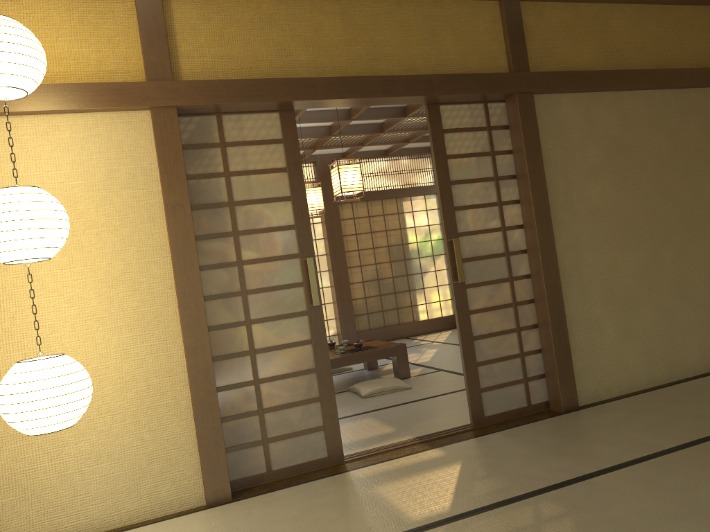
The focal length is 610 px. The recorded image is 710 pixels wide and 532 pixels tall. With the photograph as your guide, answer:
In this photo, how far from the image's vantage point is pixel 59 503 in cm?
318

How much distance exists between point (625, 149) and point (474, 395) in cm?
218

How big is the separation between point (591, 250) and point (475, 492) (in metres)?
2.20

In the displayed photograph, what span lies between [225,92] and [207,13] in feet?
1.63

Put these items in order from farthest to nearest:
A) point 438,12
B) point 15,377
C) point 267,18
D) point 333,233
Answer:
point 333,233 > point 438,12 > point 267,18 > point 15,377

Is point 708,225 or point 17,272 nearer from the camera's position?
point 17,272

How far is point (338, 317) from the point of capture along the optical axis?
30.6 feet

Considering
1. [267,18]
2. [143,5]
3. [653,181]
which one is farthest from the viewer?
[653,181]

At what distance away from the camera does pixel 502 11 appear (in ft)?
14.0

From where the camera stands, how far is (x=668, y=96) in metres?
4.80

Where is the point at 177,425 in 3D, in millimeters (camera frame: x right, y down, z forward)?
(-983, 883, 3398)

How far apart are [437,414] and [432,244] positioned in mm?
5611

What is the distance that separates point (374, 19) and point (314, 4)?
0.40 m

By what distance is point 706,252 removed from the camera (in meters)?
4.84

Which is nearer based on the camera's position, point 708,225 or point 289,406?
point 289,406

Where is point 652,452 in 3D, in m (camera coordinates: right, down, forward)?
(1.56, 0.98, 3.22)

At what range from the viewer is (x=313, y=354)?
3.82 m

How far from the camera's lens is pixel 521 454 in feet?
11.5

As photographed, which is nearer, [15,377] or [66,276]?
[15,377]

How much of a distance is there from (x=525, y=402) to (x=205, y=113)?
2.89 m

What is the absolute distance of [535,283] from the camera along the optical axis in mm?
4324

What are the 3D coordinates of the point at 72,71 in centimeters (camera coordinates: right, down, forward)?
(-152, -105, 332)

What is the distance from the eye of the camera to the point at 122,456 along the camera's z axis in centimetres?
329
